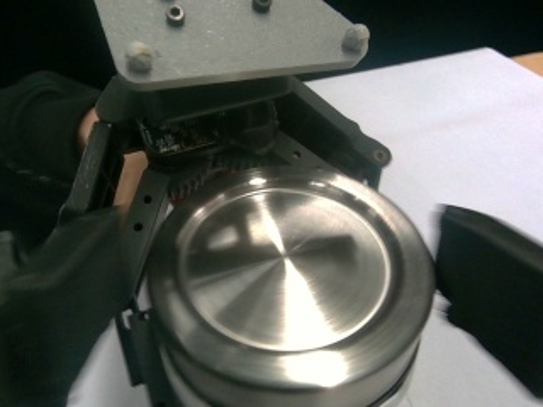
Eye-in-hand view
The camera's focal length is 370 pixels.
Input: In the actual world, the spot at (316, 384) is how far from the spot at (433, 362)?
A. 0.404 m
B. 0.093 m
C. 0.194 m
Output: C.
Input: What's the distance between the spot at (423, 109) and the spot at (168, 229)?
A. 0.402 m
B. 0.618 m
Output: A.
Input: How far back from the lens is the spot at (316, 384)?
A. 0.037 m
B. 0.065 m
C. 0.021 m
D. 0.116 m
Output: B.
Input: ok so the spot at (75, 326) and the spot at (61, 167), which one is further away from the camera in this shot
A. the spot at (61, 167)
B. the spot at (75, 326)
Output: A.
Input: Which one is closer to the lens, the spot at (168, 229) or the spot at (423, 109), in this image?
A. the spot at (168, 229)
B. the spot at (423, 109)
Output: A.
